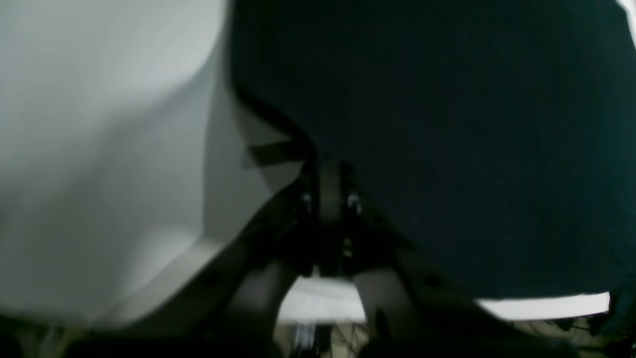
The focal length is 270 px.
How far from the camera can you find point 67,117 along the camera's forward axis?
0.440ft

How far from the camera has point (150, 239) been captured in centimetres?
14.6

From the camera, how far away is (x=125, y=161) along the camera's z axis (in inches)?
5.62

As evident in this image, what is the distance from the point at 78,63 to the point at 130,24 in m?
0.034

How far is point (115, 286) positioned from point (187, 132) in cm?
9.0

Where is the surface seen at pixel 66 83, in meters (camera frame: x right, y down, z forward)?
(-0.129, -0.049, 0.134)

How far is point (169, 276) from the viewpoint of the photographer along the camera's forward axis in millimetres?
149

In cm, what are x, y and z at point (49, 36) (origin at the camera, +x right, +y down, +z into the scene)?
(-13.7, -7.3, 13.1)

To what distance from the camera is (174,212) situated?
0.150 m

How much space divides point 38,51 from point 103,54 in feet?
0.090

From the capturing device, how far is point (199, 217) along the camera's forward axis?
154 mm

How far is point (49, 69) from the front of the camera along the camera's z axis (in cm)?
13.1

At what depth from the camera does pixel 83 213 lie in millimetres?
137

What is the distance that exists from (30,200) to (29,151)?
0.078ft

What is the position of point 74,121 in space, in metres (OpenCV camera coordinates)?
(-0.126, -0.031, 0.135)

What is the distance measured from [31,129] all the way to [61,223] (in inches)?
1.89

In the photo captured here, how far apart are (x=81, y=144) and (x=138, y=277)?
0.075m

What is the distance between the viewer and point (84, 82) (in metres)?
0.137
